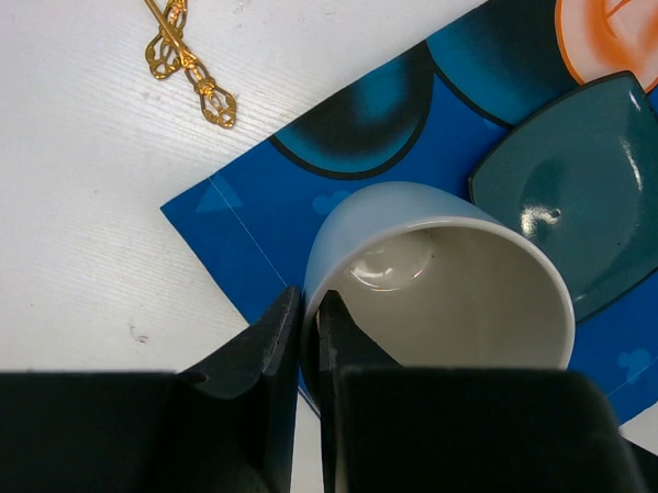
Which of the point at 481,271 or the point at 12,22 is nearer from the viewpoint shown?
the point at 481,271

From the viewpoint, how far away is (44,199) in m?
0.312

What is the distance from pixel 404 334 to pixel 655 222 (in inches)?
12.64

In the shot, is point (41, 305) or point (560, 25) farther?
point (560, 25)

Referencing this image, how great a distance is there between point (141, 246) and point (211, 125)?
107mm

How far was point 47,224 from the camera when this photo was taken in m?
0.315

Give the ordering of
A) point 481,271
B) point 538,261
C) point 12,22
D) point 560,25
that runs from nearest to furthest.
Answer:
point 538,261
point 481,271
point 12,22
point 560,25

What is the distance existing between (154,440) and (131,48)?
33.4cm

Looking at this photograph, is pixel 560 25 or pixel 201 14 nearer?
pixel 201 14

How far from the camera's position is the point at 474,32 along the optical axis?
1.111 feet

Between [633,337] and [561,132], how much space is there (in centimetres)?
21.8

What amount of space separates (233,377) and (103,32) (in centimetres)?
32.0

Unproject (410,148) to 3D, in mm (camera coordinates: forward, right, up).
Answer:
(347, 66, 79)

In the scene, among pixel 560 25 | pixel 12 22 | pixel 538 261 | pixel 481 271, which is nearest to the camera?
pixel 538 261

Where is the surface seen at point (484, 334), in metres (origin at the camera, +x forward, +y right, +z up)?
(0.165, 0.060, -0.034)

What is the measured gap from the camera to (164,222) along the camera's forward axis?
0.328m

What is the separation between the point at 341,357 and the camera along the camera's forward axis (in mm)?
86

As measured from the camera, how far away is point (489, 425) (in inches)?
1.23

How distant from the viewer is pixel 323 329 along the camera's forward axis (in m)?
0.107

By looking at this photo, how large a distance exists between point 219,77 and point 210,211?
10.0 cm

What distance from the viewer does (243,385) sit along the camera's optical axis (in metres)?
0.069

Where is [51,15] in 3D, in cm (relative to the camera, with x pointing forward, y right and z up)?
(29.5, -19.3, 16.0)

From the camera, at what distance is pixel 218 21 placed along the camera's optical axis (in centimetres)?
31.2
